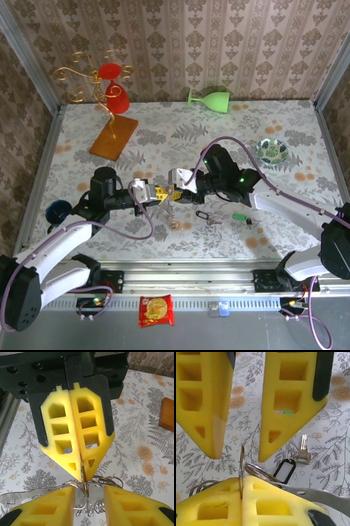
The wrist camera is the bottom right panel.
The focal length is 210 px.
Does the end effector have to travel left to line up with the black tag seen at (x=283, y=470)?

no

